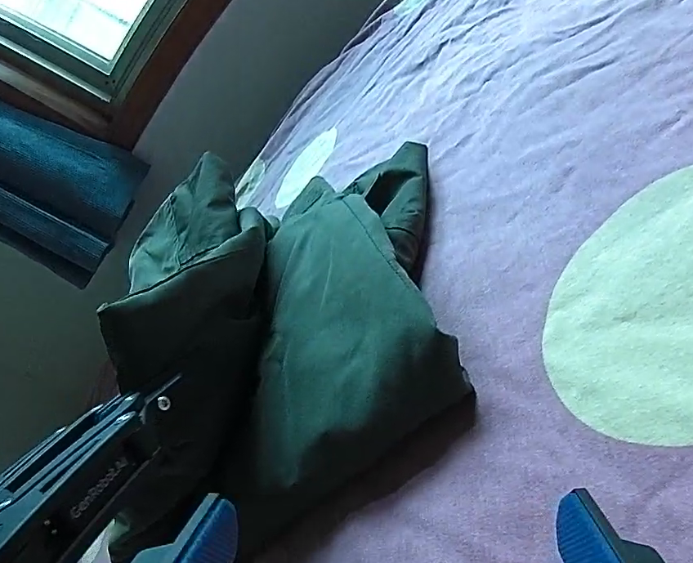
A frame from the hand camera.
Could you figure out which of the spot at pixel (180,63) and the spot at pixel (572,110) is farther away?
The spot at pixel (180,63)
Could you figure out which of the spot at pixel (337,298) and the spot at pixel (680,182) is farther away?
The spot at pixel (337,298)
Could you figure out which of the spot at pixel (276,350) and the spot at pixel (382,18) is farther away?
The spot at pixel (382,18)
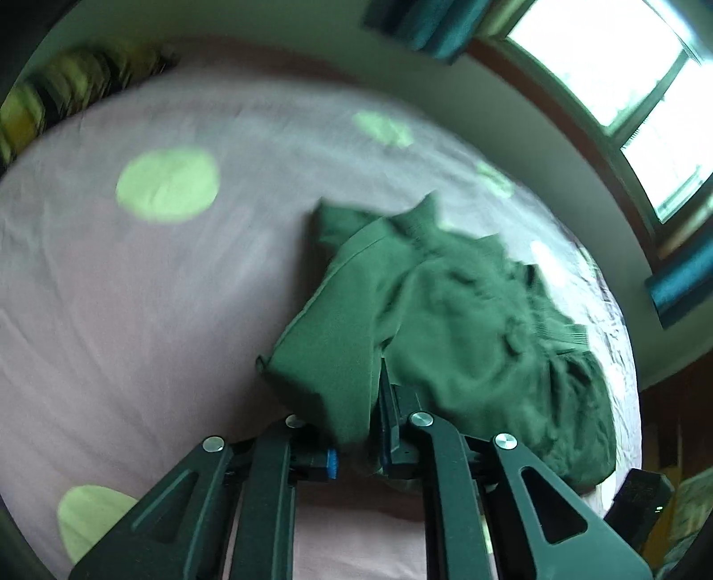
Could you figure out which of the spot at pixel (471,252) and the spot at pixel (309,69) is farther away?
The spot at pixel (309,69)
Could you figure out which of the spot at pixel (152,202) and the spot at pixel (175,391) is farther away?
The spot at pixel (152,202)
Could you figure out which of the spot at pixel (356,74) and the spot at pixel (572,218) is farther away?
The spot at pixel (572,218)
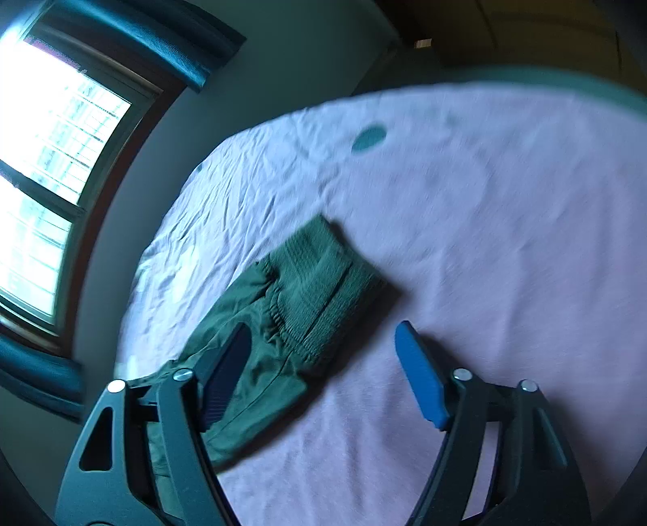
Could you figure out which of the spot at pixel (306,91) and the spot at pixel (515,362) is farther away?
The spot at pixel (306,91)
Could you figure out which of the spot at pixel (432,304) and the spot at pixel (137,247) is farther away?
The spot at pixel (137,247)
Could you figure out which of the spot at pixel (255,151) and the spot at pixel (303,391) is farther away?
The spot at pixel (255,151)
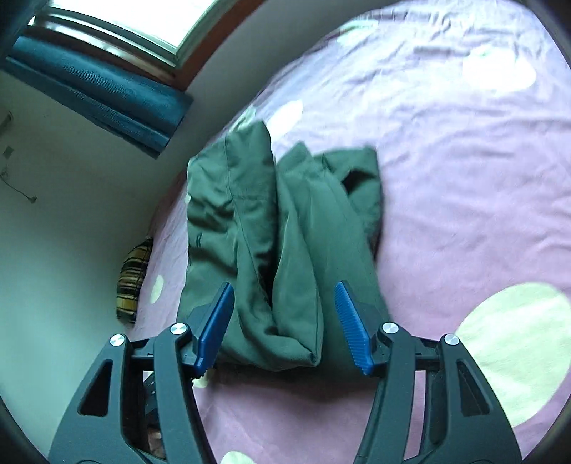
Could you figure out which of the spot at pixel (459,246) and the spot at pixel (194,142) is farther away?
The spot at pixel (194,142)
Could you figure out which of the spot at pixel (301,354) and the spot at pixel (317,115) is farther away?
The spot at pixel (317,115)
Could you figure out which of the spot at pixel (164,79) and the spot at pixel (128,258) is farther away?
The spot at pixel (128,258)
